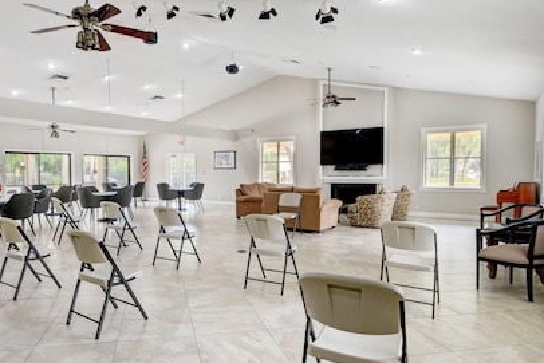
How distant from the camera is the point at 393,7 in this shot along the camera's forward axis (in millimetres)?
3978

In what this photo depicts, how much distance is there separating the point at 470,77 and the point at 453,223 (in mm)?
3433

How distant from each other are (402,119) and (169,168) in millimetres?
8306

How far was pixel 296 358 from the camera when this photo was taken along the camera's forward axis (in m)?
2.61

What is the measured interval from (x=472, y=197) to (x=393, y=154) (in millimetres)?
1988

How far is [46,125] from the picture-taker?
11.2 metres

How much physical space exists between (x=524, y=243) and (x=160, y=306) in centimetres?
411

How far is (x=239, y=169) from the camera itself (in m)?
12.6

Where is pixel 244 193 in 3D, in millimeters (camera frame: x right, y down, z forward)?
(-752, 284, 9656)

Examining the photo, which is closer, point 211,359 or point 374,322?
point 374,322

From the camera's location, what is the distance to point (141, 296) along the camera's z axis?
143 inches

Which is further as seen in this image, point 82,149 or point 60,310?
point 82,149

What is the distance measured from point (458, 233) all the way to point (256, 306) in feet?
17.7

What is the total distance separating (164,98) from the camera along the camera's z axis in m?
10.8

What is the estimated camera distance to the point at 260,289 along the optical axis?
3970 millimetres

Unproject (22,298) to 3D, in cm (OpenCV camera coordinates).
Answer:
(-244, 113, 350)

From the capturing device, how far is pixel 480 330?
3230 mm

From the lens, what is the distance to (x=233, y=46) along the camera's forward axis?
737cm

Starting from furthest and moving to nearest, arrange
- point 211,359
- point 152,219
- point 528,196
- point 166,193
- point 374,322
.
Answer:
point 166,193
point 152,219
point 528,196
point 211,359
point 374,322

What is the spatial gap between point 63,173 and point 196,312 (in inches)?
442

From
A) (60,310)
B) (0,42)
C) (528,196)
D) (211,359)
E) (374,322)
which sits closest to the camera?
(374,322)

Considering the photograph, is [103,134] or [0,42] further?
[103,134]

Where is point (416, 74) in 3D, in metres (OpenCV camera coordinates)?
(2.75, -2.11, 7.64)
